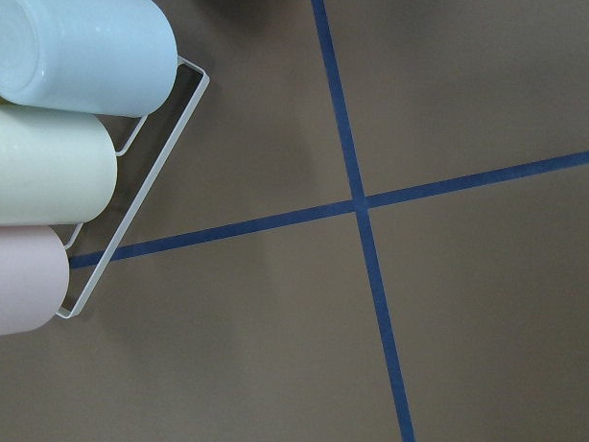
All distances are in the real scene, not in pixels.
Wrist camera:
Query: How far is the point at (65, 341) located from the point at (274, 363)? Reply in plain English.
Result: Close to 6.7 inches.
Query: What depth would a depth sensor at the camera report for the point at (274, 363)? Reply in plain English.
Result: I'd estimate 13.9 inches.
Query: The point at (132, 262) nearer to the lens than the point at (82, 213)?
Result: no
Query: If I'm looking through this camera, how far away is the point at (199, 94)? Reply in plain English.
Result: 14.0 inches from the camera.
